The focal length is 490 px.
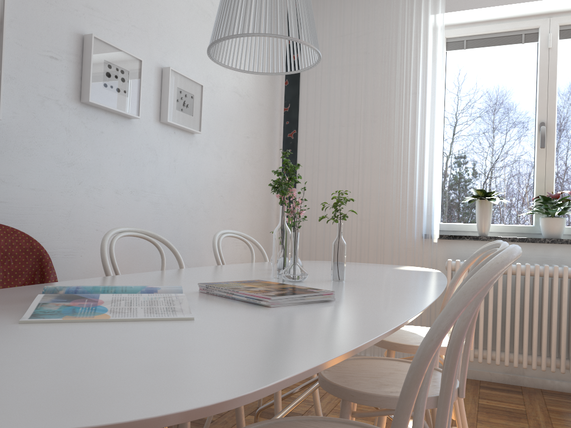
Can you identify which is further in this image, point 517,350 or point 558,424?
point 517,350

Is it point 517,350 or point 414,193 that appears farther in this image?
point 414,193

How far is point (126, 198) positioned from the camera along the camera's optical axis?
7.36 ft

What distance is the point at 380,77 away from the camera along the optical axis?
3458 millimetres

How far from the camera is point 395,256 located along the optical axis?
11.1 feet

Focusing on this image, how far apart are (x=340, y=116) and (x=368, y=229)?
0.84 meters

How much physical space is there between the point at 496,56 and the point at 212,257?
2.41m

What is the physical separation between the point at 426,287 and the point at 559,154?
241 centimetres

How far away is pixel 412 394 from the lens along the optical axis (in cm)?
66

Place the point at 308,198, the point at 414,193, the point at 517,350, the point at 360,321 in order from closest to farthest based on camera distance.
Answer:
the point at 360,321 < the point at 517,350 < the point at 414,193 < the point at 308,198

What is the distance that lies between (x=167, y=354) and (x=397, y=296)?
2.50ft

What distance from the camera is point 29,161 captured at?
177 cm

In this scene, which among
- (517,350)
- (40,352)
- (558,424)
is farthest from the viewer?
(517,350)

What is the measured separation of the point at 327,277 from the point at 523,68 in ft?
8.55

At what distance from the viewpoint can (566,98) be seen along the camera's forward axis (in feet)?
10.8

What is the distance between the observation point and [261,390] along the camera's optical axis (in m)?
0.49

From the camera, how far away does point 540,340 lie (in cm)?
301

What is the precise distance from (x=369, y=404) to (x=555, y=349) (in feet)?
6.91

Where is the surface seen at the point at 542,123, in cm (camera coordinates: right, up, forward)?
(172, 66, 330)

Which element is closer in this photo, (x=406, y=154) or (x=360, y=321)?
(x=360, y=321)

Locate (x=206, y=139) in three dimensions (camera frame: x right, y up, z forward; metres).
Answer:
(-0.46, 0.48, 2.85)

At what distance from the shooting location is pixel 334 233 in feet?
11.7

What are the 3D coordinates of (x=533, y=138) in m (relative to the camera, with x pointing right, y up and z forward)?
(1.69, 0.57, 3.37)
